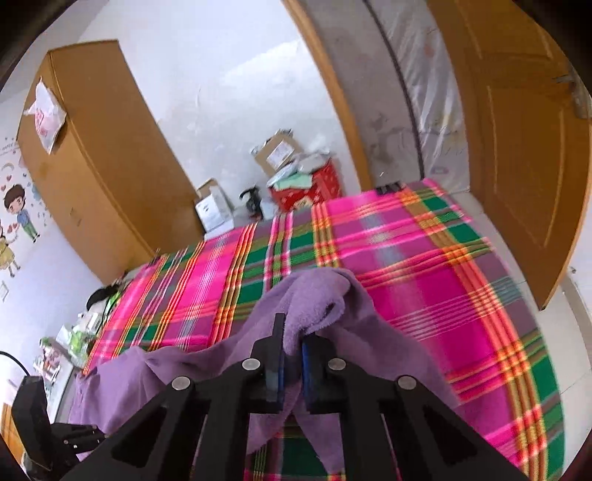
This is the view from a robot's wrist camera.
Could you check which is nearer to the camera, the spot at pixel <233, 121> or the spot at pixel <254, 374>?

the spot at pixel <254, 374>

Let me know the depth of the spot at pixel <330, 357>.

3 inches

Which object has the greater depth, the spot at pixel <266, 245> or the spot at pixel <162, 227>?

the spot at pixel <162, 227>

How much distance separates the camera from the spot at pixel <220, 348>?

8 inches

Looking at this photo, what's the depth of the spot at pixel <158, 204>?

39 inches

